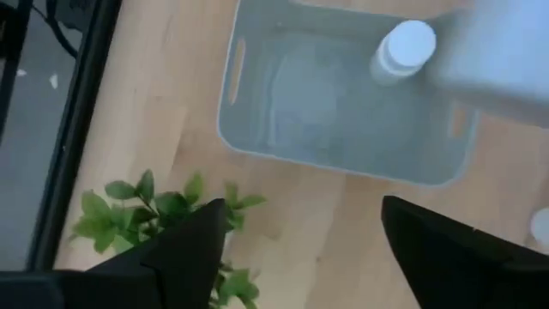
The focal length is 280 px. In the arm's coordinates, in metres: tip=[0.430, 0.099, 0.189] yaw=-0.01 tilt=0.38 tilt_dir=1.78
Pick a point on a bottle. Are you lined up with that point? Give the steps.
Bottle: pixel (403, 46)
Going straight down, the gripper lands at: (302, 179)
Error right in the picture ≈ 0.081 m
Error up in the picture ≈ 0.109 m
Picture right, in the arm's axes = (cos(yaw), sin(yaw)) = (cos(-0.01), sin(-0.01)) = (1.000, -0.010)
Picture up, in the arm's axes = (-sin(yaw), cos(yaw)) = (0.010, 1.000)
Move = error right × picture right + error up × picture up = 0.081 × (1.000, -0.010) + 0.109 × (0.010, 1.000) = (0.082, 0.108) m
Goal = tip + move = (0.430, 0.099) + (0.082, 0.108) = (0.512, 0.207) m
Length of the move = √(0.082² + 0.108²) = 0.136 m
Lined up (within 0.02 m)? 0.136 ≥ 0.02, so no
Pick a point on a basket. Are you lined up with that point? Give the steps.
Basket: pixel (334, 163)
Going straight down, the gripper lands at: (302, 179)
Error right in the picture ≈ 0.035 m
Error up in the picture ≈ 0.016 m
Picture right, in the arm's axes = (cos(yaw), sin(yaw)) = (cos(-0.01), sin(-0.01)) = (1.000, -0.010)
Picture up, in the arm's axes = (-sin(yaw), cos(yaw)) = (0.010, 1.000)
Move = error right × picture right + error up × picture up = 0.035 × (1.000, -0.010) + 0.016 × (0.010, 1.000) = (0.035, 0.016) m
Goal = tip + move = (0.430, 0.099) + (0.035, 0.016) = (0.465, 0.115) m
Length of the move = √(0.035² + 0.016²) = 0.038 m
Lined up (within 0.02 m)? 0.038 ≥ 0.02, so no
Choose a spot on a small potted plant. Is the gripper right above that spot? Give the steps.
Small potted plant: pixel (164, 210)
Going straight down, the gripper lands at: (302, 179)
Error right in the picture ≈ -0.099 m
Error up in the picture ≈ -0.018 m
Picture right, in the arm's axes = (cos(yaw), sin(yaw)) = (cos(-0.01), sin(-0.01)) = (1.000, -0.010)
Picture up, in the arm's axes = (-sin(yaw), cos(yaw)) = (0.010, 1.000)
Move = error right × picture right + error up × picture up = -0.099 × (1.000, -0.010) + (-0.018) × (0.010, 1.000) = (-0.099, -0.017) m
Goal = tip + move = (0.430, 0.099) + (-0.099, -0.017) = (0.331, 0.082) m
Length of the move = √((-0.099)² + (-0.017)²) = 0.100 m
Lined up (within 0.02 m)? 0.100 ≥ 0.02, so no
